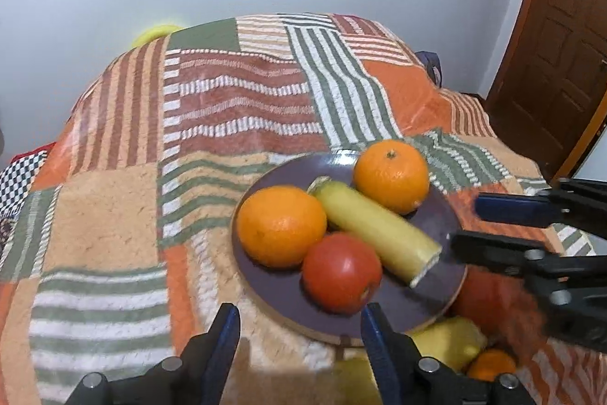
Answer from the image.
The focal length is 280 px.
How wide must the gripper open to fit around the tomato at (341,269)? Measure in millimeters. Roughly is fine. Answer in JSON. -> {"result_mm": 47}
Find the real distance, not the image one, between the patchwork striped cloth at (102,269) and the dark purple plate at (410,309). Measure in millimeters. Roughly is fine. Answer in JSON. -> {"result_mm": 244}
